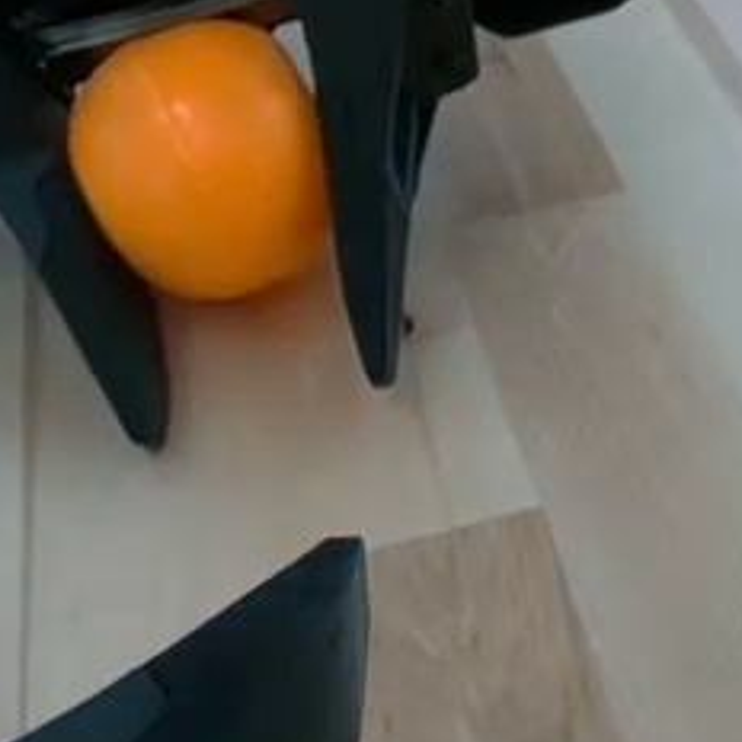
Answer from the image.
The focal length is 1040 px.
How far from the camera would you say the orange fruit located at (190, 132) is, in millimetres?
The z-distance from the camera to the orange fruit located at (190, 132) is 178 millimetres.
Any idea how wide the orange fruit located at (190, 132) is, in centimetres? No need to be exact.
To fit around the orange fruit located at (190, 132), the fingers should spread 4 centimetres.
